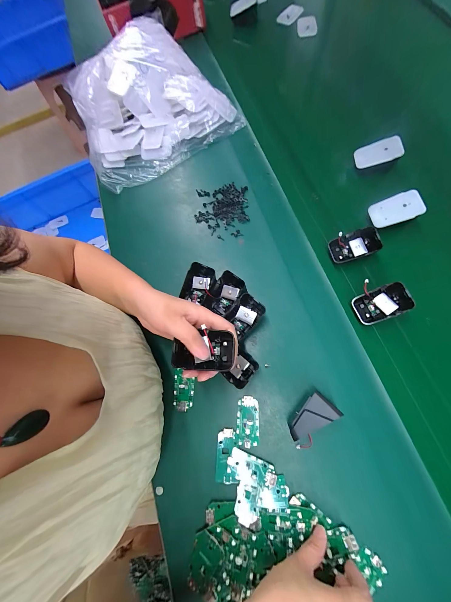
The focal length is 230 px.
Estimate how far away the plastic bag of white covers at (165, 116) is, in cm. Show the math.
Opposite edges: (95, 173), (227, 96)
Actual span ≈ 32.2 cm
Span in the image = √((227 − 95)² + (173 − 96)²) = 153 px
Distance = focal length × actual span / span in the image = 230 × 32.2 / 153 = 48.4 cm
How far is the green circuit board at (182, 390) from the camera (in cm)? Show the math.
Opposite edges: (181, 370), (180, 412)
Actual span ≈ 6.4 cm
Span in the image = √((181 − 180)² + (412 − 370)²) = 42 px
Distance = focal length × actual span / span in the image = 230 × 6.4 / 42 = 35.0 cm
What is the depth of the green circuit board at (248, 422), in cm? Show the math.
Opposite edges: (247, 396), (247, 449)
Actual span ≈ 7.5 cm
Span in the image = 449 − 396 = 53 px
Distance = focal length × actual span / span in the image = 230 × 7.5 / 53 = 32.5 cm
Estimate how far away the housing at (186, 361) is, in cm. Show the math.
Opposite edges: (173, 347), (237, 351)
Actual span ≈ 7.2 cm
Span in the image = √((237 − 173)² + (351 − 347)²) = 64 px
Distance = focal length × actual span / span in the image = 230 × 7.2 / 64 = 25.9 cm
